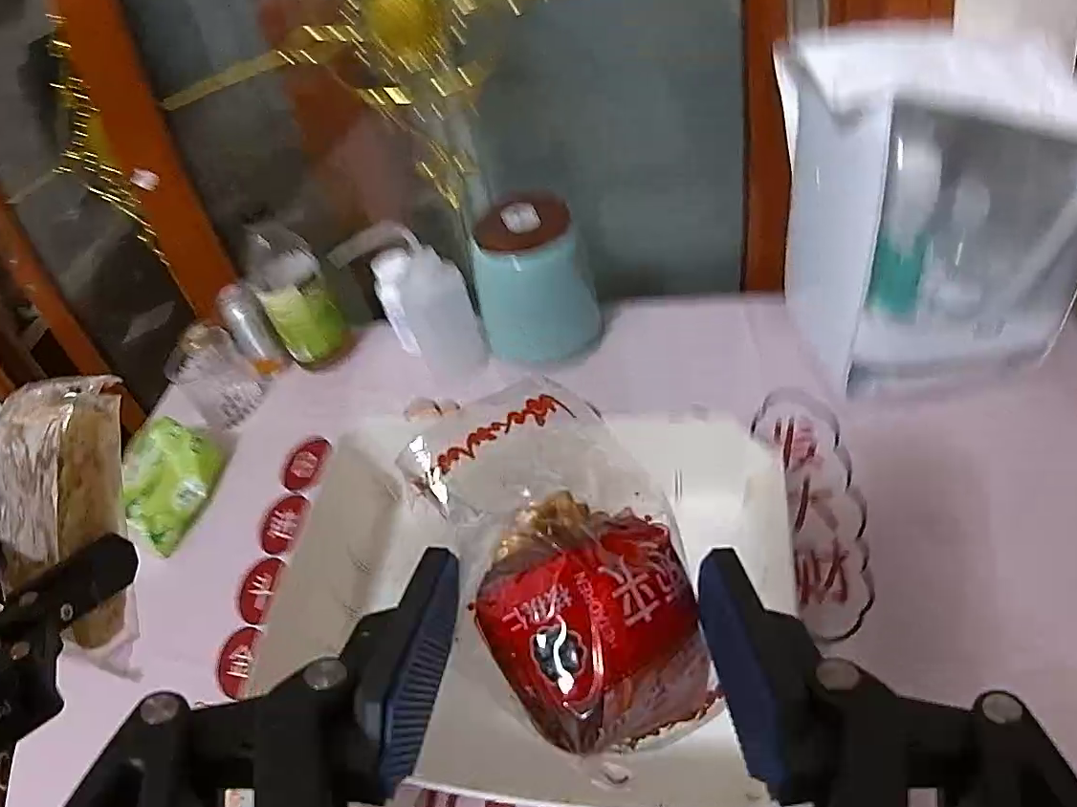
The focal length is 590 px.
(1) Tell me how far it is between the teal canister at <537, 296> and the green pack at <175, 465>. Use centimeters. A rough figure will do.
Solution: Roughly 40 cm in a straight line.
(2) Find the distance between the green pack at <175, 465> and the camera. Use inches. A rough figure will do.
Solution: About 19 in.
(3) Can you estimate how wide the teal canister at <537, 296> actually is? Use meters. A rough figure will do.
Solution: Roughly 0.10 m.
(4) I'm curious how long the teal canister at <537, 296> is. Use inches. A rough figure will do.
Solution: It comes to about 6 in.
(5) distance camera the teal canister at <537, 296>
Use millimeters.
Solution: Close to 500 mm.
